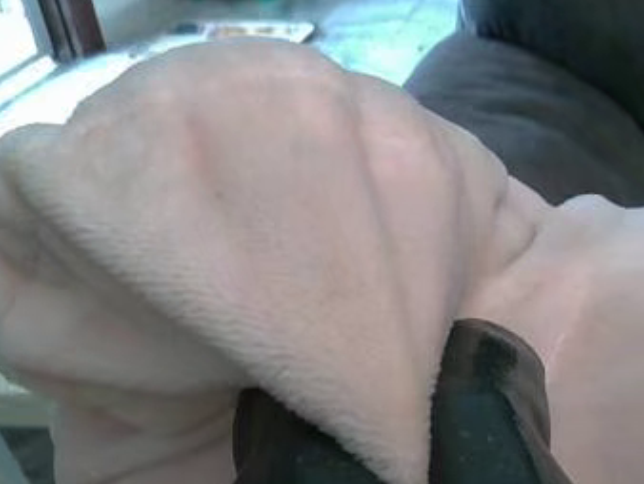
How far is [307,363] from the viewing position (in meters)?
0.065

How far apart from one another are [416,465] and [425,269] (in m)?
0.020

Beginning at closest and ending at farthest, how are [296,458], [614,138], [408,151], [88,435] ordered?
[296,458] < [408,151] < [88,435] < [614,138]

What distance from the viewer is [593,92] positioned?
0.696 meters

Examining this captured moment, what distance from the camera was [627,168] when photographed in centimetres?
63.4

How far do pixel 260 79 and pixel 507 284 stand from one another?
1.75 inches

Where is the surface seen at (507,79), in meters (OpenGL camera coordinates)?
(0.161, 0.140, -0.681)

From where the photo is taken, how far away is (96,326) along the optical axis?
93mm

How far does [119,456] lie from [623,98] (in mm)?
675

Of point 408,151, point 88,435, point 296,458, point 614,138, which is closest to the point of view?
point 296,458

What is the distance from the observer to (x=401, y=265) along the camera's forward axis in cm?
7.3

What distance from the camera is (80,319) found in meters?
0.095

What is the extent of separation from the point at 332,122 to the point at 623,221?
73mm

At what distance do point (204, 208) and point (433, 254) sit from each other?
0.90 inches

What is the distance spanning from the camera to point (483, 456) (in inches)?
2.40

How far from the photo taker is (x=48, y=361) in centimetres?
9.9

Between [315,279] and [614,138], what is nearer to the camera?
[315,279]

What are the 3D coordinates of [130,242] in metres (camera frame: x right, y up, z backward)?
(-0.019, 0.000, -0.075)

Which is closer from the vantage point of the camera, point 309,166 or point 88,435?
point 309,166

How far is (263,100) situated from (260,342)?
31 millimetres

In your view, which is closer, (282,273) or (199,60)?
(282,273)

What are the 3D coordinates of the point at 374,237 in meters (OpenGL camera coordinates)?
(0.005, 0.000, -0.072)

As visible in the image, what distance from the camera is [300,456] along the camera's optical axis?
2.38 inches
